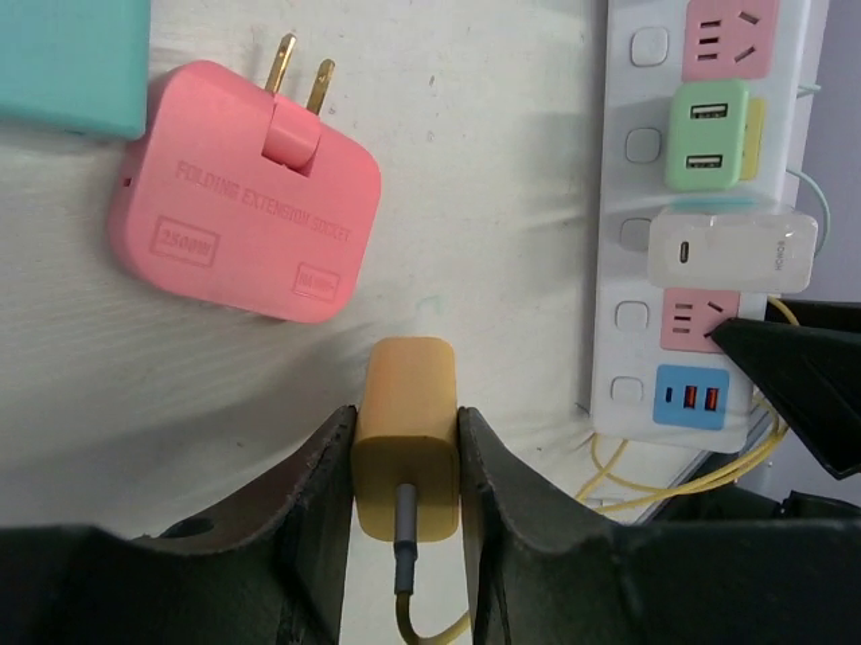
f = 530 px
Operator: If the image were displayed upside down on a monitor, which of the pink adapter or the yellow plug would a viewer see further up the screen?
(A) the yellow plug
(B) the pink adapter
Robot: A
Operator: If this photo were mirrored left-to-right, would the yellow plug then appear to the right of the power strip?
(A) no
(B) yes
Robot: B
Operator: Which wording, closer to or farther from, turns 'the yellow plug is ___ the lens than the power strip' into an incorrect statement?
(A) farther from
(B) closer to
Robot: A
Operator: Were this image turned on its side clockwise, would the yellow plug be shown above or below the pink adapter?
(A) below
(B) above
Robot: A
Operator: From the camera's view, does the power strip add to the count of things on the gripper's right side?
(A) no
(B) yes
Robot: B
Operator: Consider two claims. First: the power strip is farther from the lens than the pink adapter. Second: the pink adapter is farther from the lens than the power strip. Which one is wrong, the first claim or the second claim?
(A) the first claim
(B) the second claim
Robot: B
